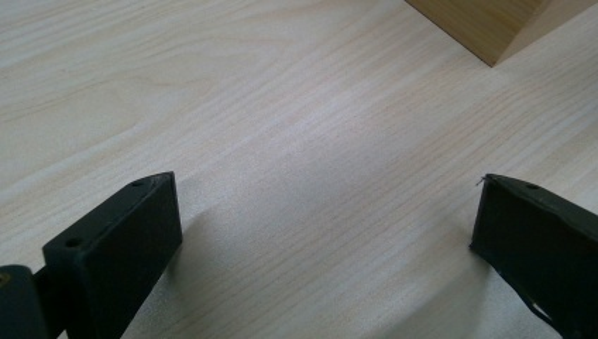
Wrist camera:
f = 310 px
**Of the two, the box located at column 494, row 27 and pixel column 92, row 312, which one is farther back?
a: pixel column 92, row 312
b: the box located at column 494, row 27**
b

**I need to know: is pixel column 430, row 17 nearer the camera than pixel column 380, row 240 is?
a: Yes
b: No**
b

**What's the camera's distance to pixel column 61, row 123?
a: 2 inches
b: 5 inches**
b

**How far is pixel column 525, row 187 from me, looking through this camera?
a: 3 inches
b: 2 inches
c: 5 inches
d: 8 inches**
a

**Could you figure out which of pixel column 406, row 302 and pixel column 353, row 117 is farther away?
a: pixel column 353, row 117
b: pixel column 406, row 302**
a

